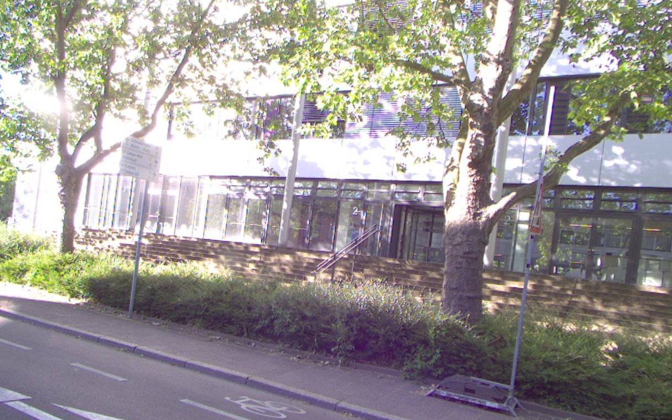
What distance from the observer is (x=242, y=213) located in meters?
29.6

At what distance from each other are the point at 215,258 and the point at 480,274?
1293cm

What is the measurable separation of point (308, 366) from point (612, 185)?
14827 mm

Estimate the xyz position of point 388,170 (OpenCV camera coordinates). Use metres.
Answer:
(2.11, -1.55, 23.07)

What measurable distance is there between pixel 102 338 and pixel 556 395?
7.00m

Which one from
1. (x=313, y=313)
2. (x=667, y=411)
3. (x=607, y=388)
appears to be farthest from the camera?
(x=313, y=313)

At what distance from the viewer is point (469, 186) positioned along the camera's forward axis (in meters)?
8.92

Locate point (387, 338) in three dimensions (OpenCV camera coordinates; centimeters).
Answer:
(80, 194, 847)

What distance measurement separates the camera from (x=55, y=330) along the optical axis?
914cm

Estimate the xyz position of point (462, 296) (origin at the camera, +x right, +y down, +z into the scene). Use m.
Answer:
(1.98, 1.32, 8.70)

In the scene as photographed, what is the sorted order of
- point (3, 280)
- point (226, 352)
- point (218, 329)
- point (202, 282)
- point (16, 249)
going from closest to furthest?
1. point (226, 352)
2. point (218, 329)
3. point (202, 282)
4. point (3, 280)
5. point (16, 249)

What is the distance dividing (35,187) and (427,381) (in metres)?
33.9

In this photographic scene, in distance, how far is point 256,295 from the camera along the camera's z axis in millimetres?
10061

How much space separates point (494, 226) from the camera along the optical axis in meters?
8.90

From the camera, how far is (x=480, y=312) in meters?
8.74

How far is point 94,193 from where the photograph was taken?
32622 millimetres

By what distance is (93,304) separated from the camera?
1178cm

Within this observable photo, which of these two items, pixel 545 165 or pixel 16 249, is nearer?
pixel 545 165

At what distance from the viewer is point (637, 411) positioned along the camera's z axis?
7.00m

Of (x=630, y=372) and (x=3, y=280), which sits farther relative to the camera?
(x=3, y=280)

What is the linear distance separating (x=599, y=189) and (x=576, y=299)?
21.2ft

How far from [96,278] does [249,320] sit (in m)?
4.36

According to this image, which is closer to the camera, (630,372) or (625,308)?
(630,372)
